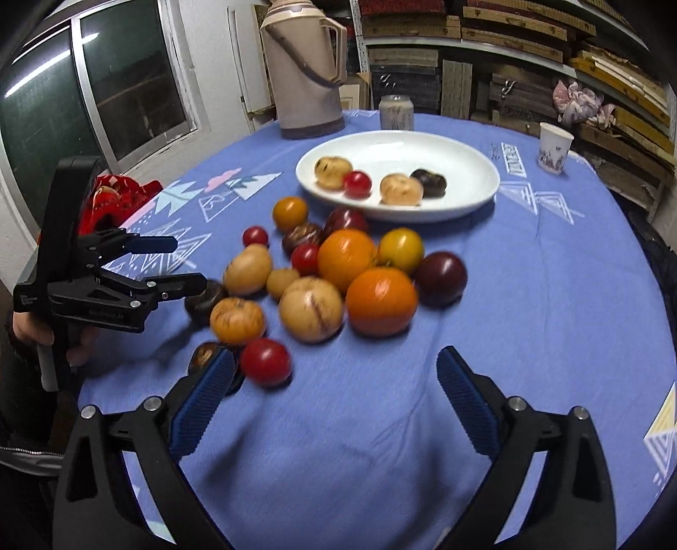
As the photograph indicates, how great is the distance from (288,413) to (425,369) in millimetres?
91

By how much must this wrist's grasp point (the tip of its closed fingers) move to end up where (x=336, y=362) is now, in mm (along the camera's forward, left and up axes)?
(38, 0, -20)

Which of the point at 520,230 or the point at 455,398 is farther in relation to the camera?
the point at 520,230

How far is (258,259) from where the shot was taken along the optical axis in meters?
0.199

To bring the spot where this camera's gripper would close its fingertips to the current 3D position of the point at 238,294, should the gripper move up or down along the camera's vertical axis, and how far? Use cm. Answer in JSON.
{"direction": "up", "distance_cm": 2.3}

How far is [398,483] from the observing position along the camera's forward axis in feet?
0.345

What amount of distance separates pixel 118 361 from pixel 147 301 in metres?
0.121

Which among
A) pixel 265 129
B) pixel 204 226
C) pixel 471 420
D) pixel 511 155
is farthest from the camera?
pixel 265 129

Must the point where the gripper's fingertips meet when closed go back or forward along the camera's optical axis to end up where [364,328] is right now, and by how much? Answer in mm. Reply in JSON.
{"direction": "forward", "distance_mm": 34}

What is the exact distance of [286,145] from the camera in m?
0.505

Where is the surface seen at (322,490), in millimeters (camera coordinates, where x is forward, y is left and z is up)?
(108, 6, -116)

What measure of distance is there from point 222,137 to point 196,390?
5.399 ft

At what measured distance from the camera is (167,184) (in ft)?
3.718

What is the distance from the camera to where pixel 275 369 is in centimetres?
14.5

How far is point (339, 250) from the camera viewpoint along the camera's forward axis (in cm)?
18.3

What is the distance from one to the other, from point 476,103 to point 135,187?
72.27 inches

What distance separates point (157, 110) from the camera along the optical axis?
100.5 centimetres

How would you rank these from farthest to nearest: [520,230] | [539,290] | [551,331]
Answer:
[520,230] → [539,290] → [551,331]

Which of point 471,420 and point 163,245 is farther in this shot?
point 163,245

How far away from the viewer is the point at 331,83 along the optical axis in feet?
1.433

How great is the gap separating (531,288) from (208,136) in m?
1.626

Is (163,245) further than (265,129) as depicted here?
No

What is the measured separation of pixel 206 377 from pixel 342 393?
0.092 metres

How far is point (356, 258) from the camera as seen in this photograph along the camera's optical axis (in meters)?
0.179

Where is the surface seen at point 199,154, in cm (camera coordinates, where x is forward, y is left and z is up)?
(123.6, 78.1, 71.7)

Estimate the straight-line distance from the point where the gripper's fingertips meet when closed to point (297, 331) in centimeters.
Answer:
4.6

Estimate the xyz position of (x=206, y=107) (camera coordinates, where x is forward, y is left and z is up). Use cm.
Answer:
(112.6, 73.7, 98.9)
